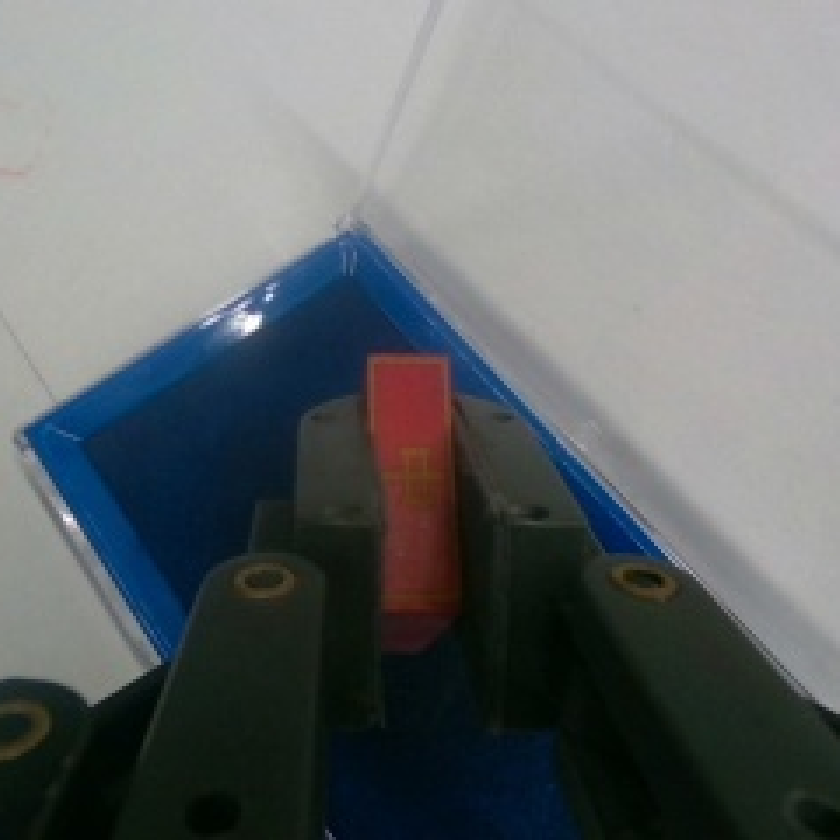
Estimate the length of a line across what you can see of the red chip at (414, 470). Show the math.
True span ≈ 3.9 cm
Endpoints: (405, 356), (429, 642)
Span in the image = √((429 − 405)² + (642 − 356)²) = 287 px
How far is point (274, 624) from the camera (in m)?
0.065
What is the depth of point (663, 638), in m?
0.063
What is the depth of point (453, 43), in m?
0.214
